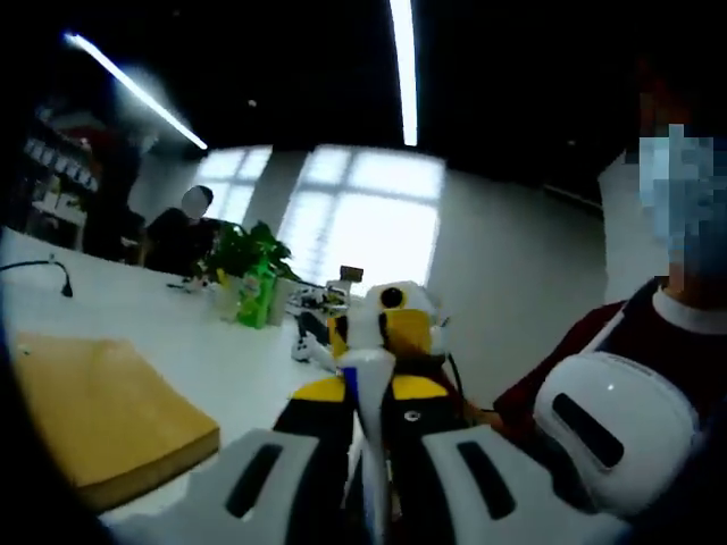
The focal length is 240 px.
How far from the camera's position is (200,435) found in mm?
122

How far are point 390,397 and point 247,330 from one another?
63.3 cm

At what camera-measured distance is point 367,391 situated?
0.09m

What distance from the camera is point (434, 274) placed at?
228.2 cm

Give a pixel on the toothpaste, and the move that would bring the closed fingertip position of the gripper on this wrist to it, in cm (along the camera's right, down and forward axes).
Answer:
[366, 392], offset (0.1, -0.1, -3.6)

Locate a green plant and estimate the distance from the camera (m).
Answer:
(250, 256), 0.784 m

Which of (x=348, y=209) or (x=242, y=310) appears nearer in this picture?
(x=242, y=310)

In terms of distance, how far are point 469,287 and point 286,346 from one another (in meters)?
2.01

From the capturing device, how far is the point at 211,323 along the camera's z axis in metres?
0.54

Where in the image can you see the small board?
(102, 414)

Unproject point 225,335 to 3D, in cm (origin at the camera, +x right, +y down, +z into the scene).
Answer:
(-35.8, 16.1, 49.2)

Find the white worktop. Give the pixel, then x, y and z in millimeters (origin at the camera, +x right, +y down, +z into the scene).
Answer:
(233, 358), at (-266, 171, 383)

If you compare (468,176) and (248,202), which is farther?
(248,202)

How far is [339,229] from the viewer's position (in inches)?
100.53

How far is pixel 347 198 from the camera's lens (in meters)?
2.61

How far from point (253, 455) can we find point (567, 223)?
3.19 m

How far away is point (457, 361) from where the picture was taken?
6.860ft

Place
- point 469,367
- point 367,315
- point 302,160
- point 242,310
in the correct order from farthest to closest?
point 302,160 → point 469,367 → point 242,310 → point 367,315

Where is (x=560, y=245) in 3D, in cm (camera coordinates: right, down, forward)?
(215.6, -27.7, 205.5)

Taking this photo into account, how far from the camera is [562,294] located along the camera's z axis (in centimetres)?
196.5

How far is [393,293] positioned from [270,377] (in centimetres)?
29.4
